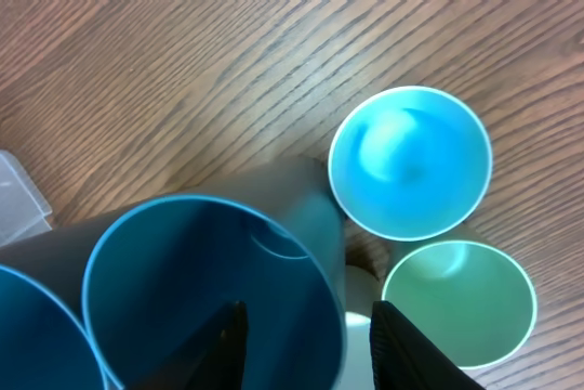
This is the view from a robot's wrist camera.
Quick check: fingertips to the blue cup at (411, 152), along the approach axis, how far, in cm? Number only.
17
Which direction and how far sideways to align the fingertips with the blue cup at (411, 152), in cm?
right by 8
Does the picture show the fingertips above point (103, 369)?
yes
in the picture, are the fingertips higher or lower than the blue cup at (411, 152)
lower
